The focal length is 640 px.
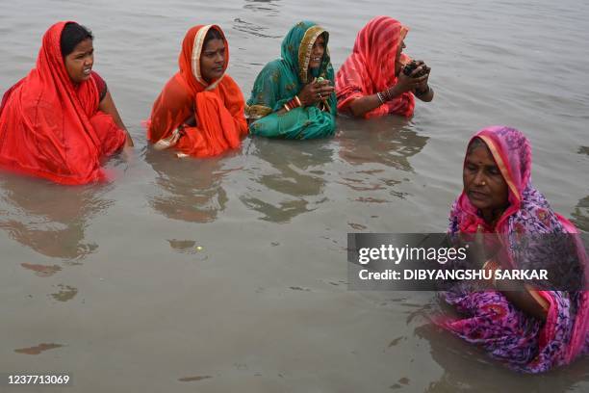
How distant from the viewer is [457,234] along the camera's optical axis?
3.37m

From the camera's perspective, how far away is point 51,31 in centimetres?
444

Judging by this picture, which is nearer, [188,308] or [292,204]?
[188,308]

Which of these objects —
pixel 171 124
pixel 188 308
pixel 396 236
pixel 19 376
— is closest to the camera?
pixel 19 376

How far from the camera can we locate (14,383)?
260cm

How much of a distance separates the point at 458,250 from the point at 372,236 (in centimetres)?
70

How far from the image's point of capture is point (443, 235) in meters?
3.94

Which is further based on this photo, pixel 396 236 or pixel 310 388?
pixel 396 236

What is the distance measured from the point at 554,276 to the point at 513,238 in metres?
0.25

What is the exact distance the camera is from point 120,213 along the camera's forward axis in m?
4.00

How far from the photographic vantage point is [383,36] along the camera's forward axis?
19.7 feet

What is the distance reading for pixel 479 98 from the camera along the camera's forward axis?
23.2 ft

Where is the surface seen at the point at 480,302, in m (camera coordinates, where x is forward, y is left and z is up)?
(3.07, -0.90, -0.51)

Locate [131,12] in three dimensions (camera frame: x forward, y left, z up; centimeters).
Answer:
(998, 255, 289)

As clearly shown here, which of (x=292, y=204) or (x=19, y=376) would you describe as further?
(x=292, y=204)

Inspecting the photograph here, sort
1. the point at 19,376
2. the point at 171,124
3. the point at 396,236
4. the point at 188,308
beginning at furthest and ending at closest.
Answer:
the point at 171,124 → the point at 396,236 → the point at 188,308 → the point at 19,376

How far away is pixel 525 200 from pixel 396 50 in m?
3.32

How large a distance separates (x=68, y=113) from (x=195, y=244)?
158 cm

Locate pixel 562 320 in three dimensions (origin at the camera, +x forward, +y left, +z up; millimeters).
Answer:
(2836, -1193, -551)

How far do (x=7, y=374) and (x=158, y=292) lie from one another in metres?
0.82

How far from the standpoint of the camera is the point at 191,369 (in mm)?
2766

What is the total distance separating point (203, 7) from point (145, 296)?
849 cm

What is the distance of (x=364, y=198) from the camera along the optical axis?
175 inches
